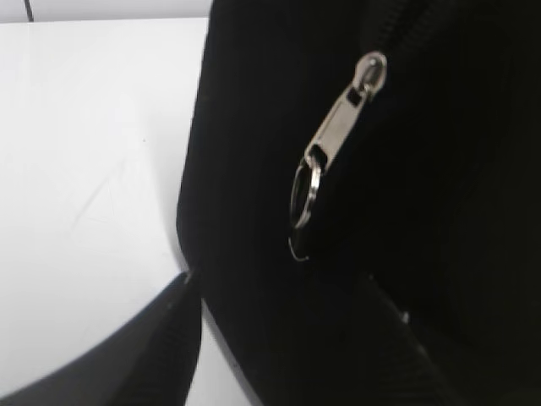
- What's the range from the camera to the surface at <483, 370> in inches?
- 2.9 inches
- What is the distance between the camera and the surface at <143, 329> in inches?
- 3.3 inches
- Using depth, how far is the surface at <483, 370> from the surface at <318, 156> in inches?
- 2.4 inches
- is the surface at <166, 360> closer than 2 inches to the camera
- No
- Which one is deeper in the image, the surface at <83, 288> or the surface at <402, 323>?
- The surface at <83, 288>
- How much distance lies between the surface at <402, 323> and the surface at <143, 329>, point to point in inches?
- 2.1 inches
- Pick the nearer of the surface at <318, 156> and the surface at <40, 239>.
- The surface at <318, 156>
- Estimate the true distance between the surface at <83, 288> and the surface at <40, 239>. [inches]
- 1.5 inches
